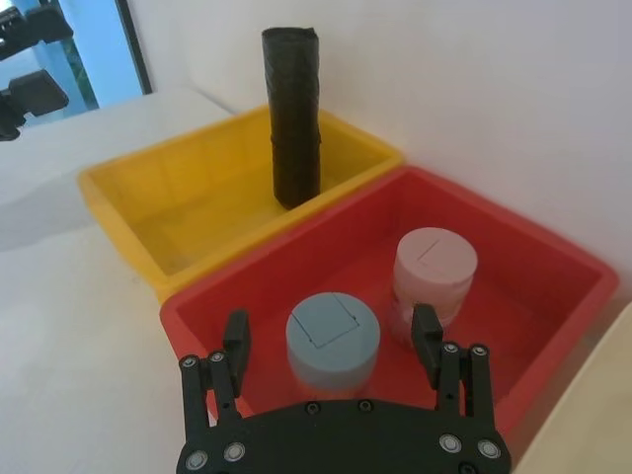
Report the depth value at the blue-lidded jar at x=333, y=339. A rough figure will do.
Maybe 0.20 meters.
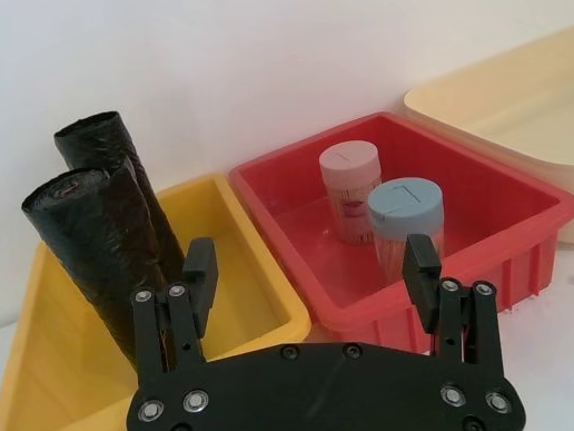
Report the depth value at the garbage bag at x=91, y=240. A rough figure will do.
Maybe 0.23 meters.
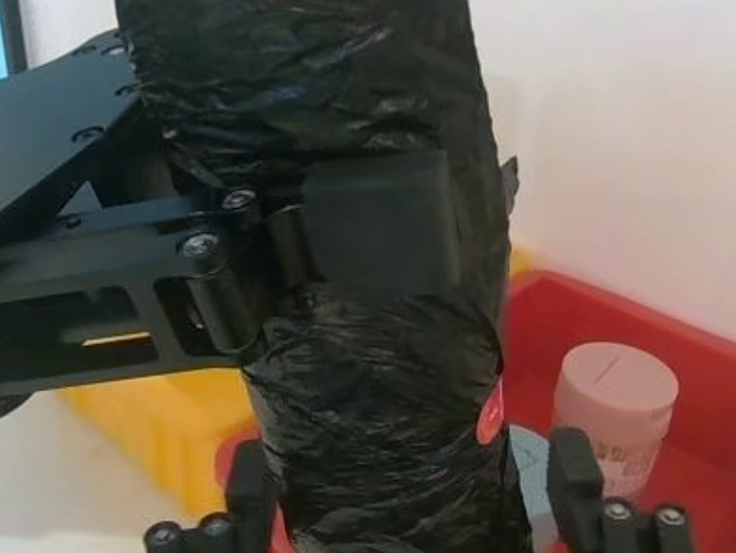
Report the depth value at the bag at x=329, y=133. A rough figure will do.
Maybe 0.09 meters.
